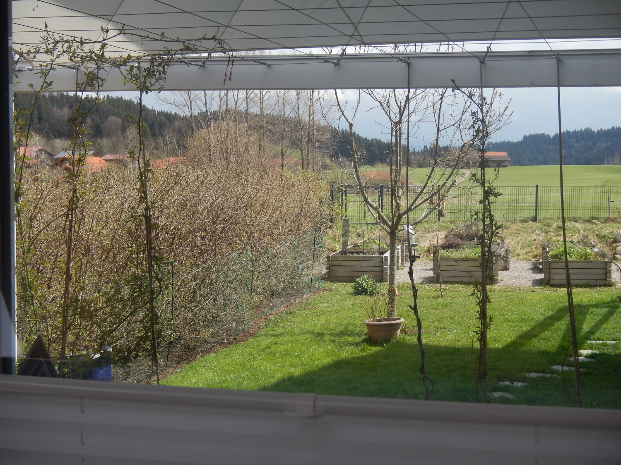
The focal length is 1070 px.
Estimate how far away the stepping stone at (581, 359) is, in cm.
1196.5
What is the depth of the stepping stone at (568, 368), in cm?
1141.6
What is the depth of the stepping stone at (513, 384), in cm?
1056.7
